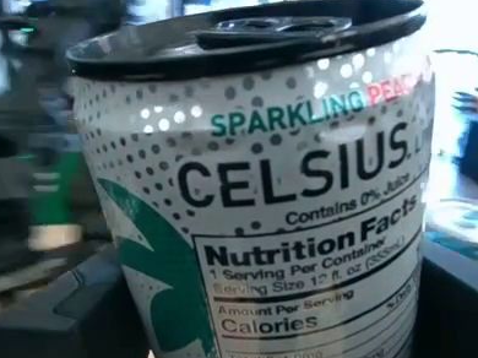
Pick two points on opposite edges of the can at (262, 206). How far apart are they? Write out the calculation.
Physical span ~ 5.0 cm
Edges: (109, 225), (421, 188)
Span in pixels = sqrt((421 - 109)**2 + (225 - 188)**2) = 314 px
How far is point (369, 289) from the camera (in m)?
0.065
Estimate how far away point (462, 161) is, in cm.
336.4
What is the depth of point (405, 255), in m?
0.067
